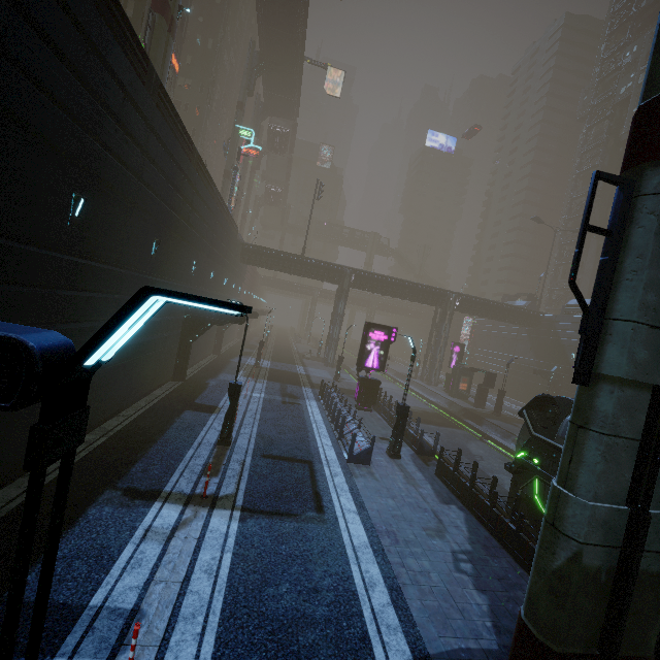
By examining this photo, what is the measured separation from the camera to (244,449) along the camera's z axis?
13016 millimetres

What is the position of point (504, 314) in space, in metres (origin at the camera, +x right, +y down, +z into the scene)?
(22.50, -2.06, 42.47)

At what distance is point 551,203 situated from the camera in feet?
244

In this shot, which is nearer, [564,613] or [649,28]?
[564,613]

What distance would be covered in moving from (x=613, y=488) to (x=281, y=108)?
64.2 m

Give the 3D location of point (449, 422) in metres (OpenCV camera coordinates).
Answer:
(10.53, 8.16, 29.19)

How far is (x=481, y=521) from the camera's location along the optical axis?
436 inches

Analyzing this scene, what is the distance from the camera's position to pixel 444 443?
2266 cm

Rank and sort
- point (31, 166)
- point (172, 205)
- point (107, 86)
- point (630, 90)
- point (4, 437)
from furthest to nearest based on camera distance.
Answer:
point (630, 90), point (172, 205), point (107, 86), point (4, 437), point (31, 166)

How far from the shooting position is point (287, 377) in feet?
93.5

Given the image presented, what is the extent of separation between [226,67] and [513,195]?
2590 inches

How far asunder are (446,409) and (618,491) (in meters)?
26.9

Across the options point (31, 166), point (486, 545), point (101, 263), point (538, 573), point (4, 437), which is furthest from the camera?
point (101, 263)

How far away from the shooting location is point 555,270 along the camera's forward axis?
5791cm

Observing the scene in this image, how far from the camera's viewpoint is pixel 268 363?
111 ft

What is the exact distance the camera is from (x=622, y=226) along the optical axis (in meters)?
5.34

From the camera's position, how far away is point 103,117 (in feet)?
29.5

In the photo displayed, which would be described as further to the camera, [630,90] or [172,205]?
[630,90]

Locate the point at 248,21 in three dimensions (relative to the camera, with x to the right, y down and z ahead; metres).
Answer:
(-15.78, -59.46, 63.53)

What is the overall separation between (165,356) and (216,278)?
36.3 feet

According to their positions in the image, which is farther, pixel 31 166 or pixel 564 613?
pixel 31 166

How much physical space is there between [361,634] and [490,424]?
25070 mm

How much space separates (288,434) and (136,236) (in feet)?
34.4
